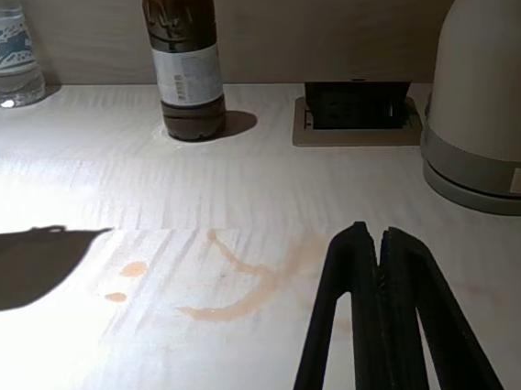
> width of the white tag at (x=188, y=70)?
Roughly 6.0 cm.
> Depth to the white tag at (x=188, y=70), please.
Roughly 56.0 cm from the viewpoint.
